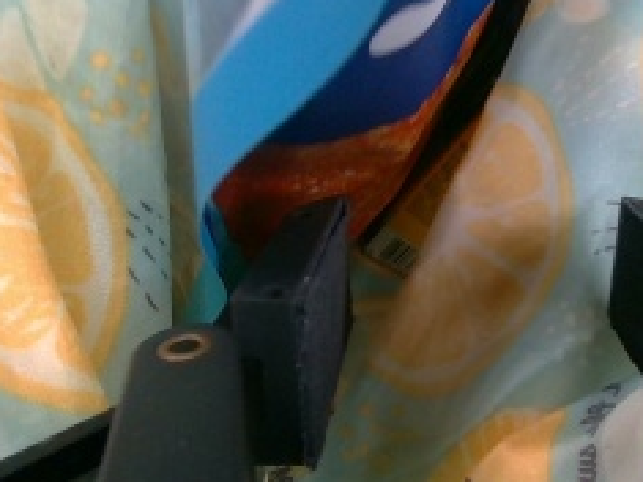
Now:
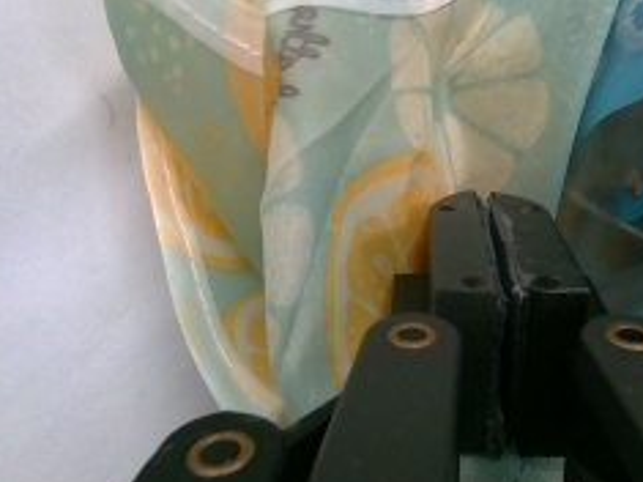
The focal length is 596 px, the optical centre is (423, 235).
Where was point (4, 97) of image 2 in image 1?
out of view
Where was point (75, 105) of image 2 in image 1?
out of view
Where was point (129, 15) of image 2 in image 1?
out of view
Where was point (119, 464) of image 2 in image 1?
out of view
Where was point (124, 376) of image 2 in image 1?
out of view
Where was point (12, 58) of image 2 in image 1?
out of view
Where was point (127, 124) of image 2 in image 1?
out of view
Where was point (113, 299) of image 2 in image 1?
out of view
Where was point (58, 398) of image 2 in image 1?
out of view
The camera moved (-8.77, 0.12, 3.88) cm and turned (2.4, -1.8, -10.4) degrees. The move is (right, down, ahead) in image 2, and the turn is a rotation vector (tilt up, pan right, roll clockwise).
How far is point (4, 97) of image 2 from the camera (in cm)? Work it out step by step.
Match in image 1: out of view, so can't triangulate
Estimated depth ≈ 9.5 cm
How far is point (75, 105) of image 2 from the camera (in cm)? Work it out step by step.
Match in image 1: out of view, so can't triangulate
Estimated depth ≈ 9.9 cm
